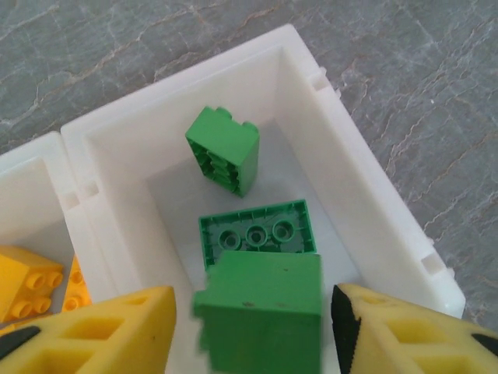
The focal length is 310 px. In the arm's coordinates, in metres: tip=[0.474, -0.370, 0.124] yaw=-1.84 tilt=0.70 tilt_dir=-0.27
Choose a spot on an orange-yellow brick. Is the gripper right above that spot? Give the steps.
Orange-yellow brick: at (29, 276)
Spot straight below the gripper: (251, 283)
Gap right in the picture ≈ -0.125 m
Gap up in the picture ≈ 0.006 m
Picture right, in the arm's axes = (cos(yaw), sin(yaw)) = (cos(-1.84), sin(-1.84)) = (-0.266, -0.964)
Picture up, in the arm's axes = (-sin(yaw), cos(yaw)) = (0.964, -0.266)
Move = gap right * picture right + gap up * picture up = -0.125 * (-0.266, -0.964) + 0.006 * (0.964, -0.266) = (0.039, 0.119) m
Goal = tip + move = (0.474, -0.370) + (0.039, 0.119) = (0.513, -0.251) m
Length of the move = sqrt(0.039^2 + 0.119^2) = 0.125 m
Lined up (within 0.02 m)? 0.125 >= 0.02, so no
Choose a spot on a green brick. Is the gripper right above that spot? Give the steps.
Green brick: at (226, 146)
Spot straight below the gripper: (251, 283)
Gap right in the picture ≈ -0.011 m
Gap up in the picture ≈ 0.065 m
Picture right, in the arm's axes = (cos(yaw), sin(yaw)) = (cos(-1.84), sin(-1.84)) = (-0.266, -0.964)
Picture up, in the arm's axes = (-sin(yaw), cos(yaw)) = (0.964, -0.266)
Move = gap right * picture right + gap up * picture up = -0.011 * (-0.266, -0.964) + 0.065 * (0.964, -0.266) = (0.066, -0.007) m
Goal = tip + move = (0.474, -0.370) + (0.066, -0.007) = (0.540, -0.377) m
Length of the move = sqrt(0.066^2 + (-0.007)^2) = 0.066 m
Lined up (within 0.02 m)? 0.066 >= 0.02, so no
